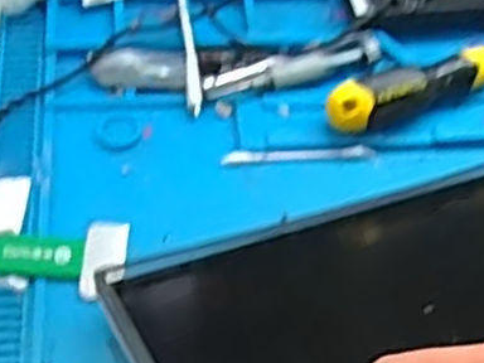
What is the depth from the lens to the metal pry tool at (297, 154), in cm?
52.4
